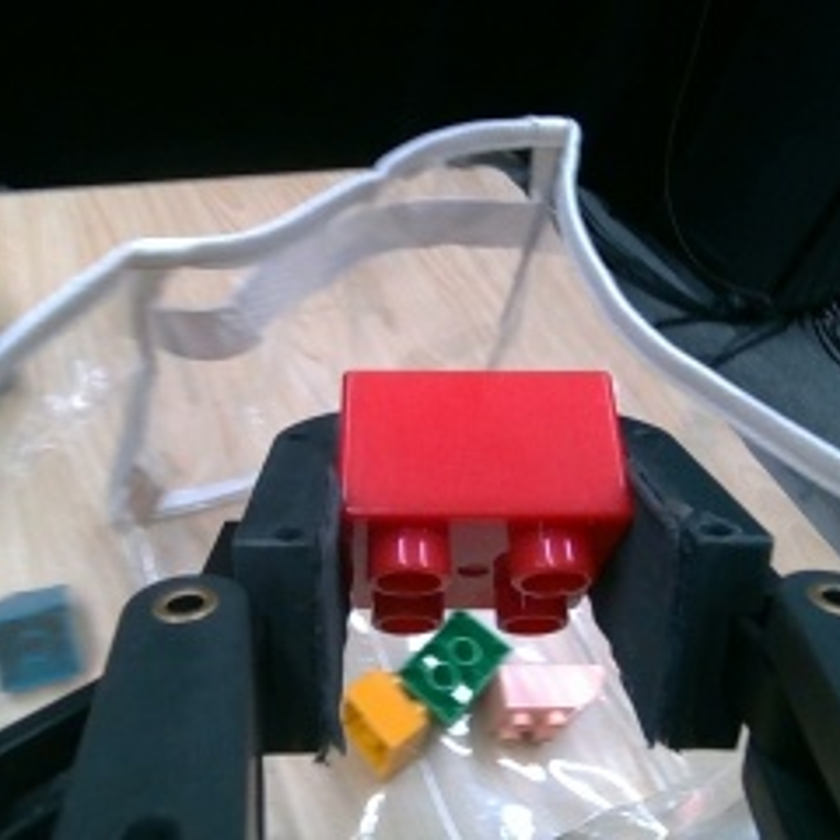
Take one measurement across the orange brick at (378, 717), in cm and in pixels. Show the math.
Real size ≈ 3.6 cm
Edges: (352, 687), (412, 755)
Size in the image = sqrt((412 - 352)^2 + (755 - 687)^2) = 91 px
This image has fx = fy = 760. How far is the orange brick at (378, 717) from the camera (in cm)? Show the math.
Distance = focal length * real size / size in the image = 760 * 3.6 / 91 = 30.1 cm
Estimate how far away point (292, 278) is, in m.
0.263
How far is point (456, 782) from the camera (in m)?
0.322
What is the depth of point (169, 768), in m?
0.051
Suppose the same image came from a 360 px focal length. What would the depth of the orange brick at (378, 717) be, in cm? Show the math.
Distance = focal length * real size / size in the image = 360 * 3.6 / 91 = 14.2 cm
